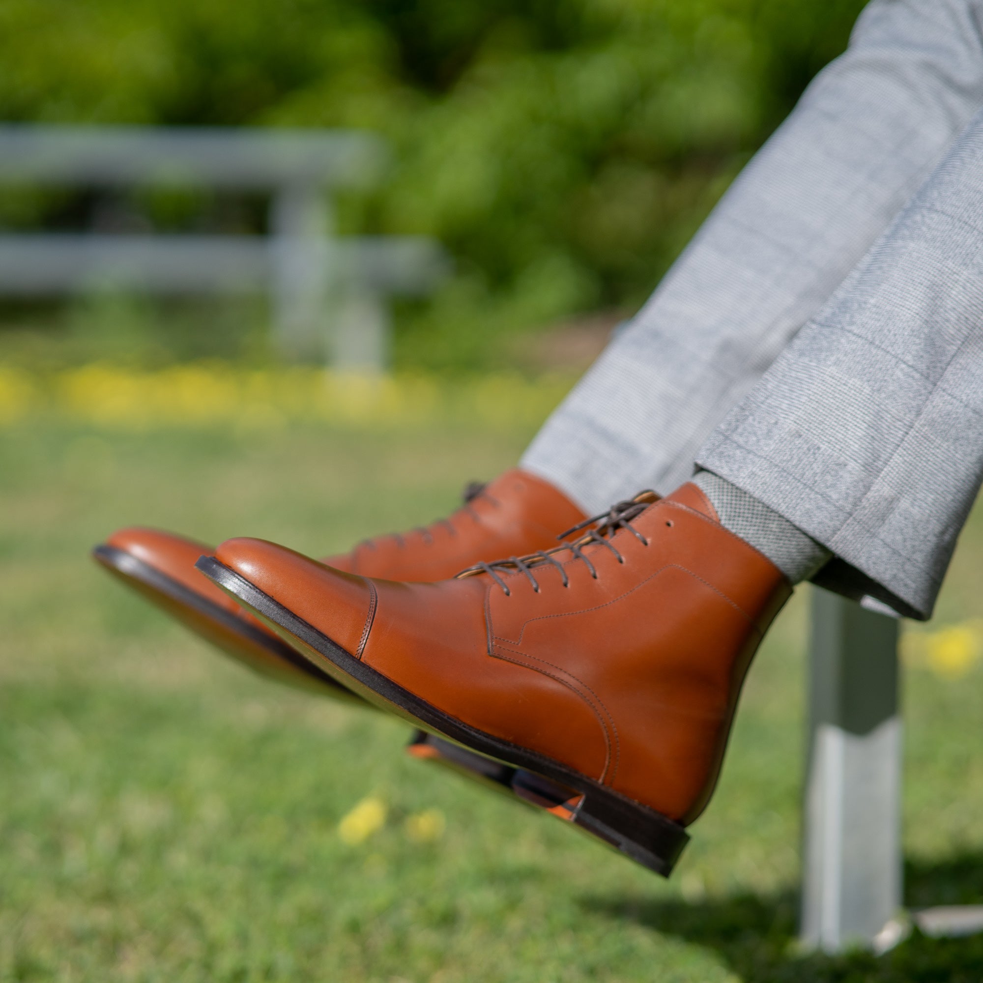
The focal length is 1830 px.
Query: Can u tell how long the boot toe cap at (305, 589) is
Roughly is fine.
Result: 9 centimetres
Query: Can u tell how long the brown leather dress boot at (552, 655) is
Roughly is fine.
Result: 31 centimetres
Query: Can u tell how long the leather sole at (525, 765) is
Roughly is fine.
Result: 31 centimetres
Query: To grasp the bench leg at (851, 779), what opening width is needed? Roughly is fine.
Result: 6 centimetres
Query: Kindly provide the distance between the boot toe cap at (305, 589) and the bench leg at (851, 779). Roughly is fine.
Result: 42 centimetres
